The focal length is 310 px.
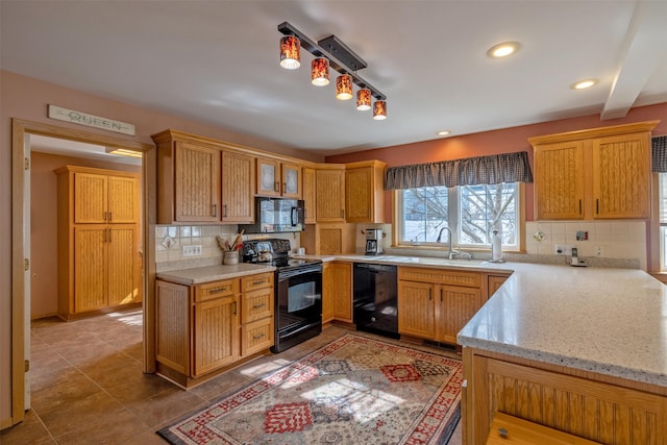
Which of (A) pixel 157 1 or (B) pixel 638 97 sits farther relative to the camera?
(B) pixel 638 97

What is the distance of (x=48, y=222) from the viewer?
14.5 feet

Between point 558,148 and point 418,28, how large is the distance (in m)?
2.01

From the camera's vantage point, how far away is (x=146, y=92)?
247 centimetres

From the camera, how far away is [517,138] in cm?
340

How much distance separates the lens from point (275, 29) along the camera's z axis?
1.72 meters

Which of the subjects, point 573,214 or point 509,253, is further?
point 509,253

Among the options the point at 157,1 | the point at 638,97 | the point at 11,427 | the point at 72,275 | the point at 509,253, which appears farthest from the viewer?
the point at 72,275

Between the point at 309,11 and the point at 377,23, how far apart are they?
0.37 meters

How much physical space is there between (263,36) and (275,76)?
0.47m

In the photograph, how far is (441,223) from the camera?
3.99 meters

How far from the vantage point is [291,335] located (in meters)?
3.36

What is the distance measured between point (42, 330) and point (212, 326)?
2.92 metres

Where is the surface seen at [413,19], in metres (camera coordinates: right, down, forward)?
(0.42, -1.06, 1.63)

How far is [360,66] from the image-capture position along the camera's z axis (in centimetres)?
201

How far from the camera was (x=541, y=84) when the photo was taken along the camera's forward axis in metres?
2.40

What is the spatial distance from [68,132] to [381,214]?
11.0ft

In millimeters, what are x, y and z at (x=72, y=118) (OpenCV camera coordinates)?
(-1988, -794, 2377)

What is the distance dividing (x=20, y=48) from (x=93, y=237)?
130 inches

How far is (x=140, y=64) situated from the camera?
2.06 m

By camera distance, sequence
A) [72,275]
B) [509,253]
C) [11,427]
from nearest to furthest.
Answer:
[11,427], [509,253], [72,275]

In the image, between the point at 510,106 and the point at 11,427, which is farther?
the point at 510,106

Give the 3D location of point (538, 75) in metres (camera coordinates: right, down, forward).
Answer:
(1.47, -1.06, 2.24)
